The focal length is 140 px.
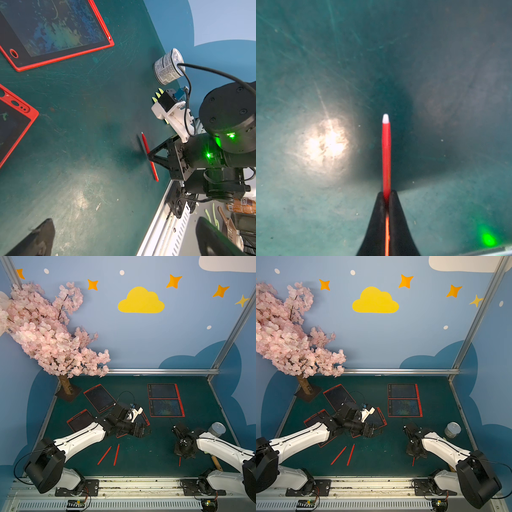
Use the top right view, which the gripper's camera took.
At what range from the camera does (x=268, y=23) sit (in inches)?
2.44

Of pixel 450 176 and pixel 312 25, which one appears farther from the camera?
pixel 450 176

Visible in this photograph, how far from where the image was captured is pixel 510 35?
67mm

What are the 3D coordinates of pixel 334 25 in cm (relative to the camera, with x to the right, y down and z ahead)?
(-2.2, -4.4, 6.3)

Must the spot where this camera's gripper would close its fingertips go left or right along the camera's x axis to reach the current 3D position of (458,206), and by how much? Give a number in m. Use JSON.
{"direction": "right", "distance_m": 0.053}

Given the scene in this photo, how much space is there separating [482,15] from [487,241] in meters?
0.165

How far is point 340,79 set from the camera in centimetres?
7.3

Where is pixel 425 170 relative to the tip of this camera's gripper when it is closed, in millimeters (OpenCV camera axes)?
(23, -20, 2)

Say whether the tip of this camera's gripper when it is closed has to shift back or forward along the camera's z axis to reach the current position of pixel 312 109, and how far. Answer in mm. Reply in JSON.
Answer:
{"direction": "back", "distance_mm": 18}

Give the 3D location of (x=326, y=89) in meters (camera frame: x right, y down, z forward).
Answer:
(-0.031, -0.019, 0.075)

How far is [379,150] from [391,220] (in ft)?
0.116

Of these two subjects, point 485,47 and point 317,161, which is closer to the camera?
point 485,47

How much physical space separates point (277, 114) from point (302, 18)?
0.048m

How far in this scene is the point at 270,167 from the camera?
0.093 m

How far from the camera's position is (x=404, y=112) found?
0.266 feet

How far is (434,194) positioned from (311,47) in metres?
0.116

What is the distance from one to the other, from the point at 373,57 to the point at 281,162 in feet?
0.274

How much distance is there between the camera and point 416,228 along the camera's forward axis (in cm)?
12.3

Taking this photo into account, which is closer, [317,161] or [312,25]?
[312,25]

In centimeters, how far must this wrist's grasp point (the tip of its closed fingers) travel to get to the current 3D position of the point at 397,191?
1.1

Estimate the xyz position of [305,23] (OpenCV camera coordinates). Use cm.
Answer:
(-3.5, -4.4, 6.2)

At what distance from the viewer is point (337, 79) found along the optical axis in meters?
0.073

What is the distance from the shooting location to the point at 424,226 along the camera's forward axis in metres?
0.122

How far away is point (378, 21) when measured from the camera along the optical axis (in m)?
0.063

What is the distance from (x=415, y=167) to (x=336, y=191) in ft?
0.190
